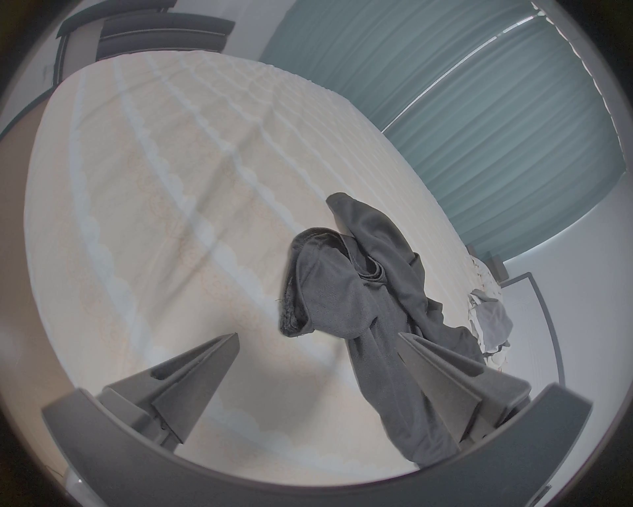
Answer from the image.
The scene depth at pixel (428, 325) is 19.9 centimeters.
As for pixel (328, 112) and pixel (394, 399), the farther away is pixel (328, 112).
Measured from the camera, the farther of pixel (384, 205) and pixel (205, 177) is pixel (384, 205).
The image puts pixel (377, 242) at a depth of 19.7 centimeters.
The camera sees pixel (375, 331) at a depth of 16.7 centimeters.
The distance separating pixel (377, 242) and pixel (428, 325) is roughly 13.8 centimeters.
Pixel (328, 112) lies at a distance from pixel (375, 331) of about 60.4 centimeters.
